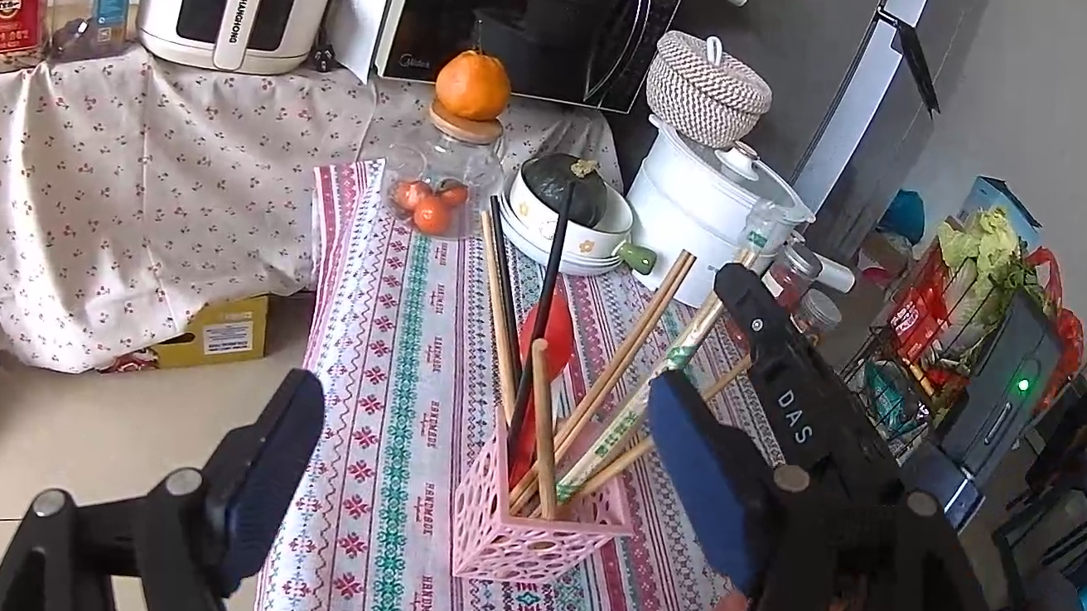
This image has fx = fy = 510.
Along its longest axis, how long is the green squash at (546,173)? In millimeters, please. 104
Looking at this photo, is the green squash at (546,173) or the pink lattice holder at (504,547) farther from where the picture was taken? green squash
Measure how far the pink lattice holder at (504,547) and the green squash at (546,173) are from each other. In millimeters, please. 409
